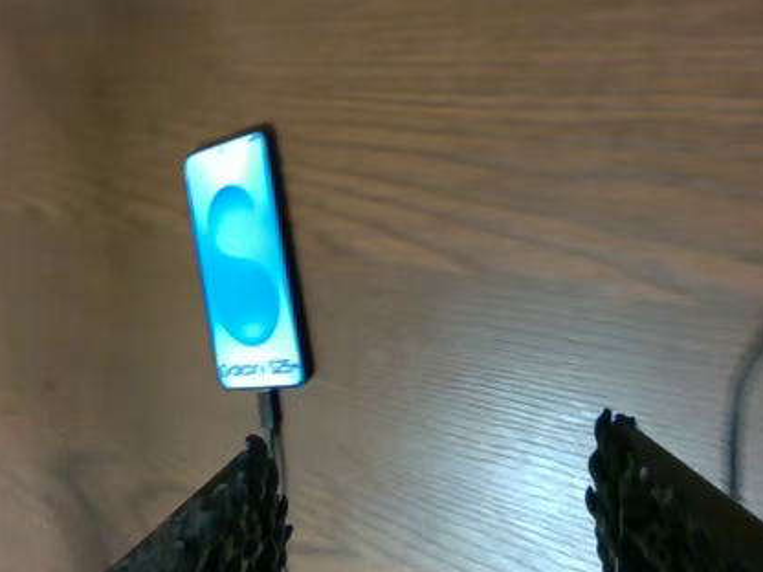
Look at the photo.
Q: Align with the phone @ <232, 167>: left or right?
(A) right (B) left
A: B
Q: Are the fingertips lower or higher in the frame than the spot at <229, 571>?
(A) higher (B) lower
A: A
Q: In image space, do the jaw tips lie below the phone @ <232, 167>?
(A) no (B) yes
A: B
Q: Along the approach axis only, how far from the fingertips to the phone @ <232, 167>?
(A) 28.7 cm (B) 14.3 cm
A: A
